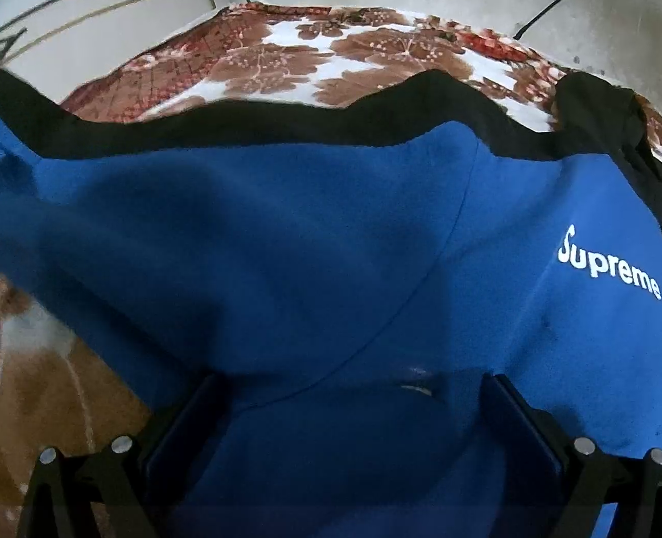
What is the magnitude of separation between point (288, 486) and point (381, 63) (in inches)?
17.23

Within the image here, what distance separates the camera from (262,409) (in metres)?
0.099

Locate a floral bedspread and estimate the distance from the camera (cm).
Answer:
[335, 57], 35.9 cm

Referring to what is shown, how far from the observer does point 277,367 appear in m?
0.105

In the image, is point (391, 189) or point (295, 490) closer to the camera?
point (295, 490)

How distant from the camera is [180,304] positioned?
10.9 cm

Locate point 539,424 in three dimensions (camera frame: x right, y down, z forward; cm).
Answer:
(6.1, 4.5, 6.8)

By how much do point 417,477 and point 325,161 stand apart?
139 mm

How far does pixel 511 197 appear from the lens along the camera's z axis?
0.446 feet

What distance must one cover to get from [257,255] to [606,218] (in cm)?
19.7

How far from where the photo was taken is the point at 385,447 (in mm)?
90

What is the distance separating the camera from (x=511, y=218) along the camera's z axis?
130 mm

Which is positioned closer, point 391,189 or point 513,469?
point 513,469

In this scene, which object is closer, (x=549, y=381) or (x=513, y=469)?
(x=513, y=469)

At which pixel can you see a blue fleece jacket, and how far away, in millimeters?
(304, 246), 120 millimeters

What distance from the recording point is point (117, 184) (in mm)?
124

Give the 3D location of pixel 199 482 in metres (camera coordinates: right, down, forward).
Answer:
(-0.045, 0.068, 0.078)

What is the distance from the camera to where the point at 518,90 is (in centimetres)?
33.5

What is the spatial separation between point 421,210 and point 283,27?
53.7cm
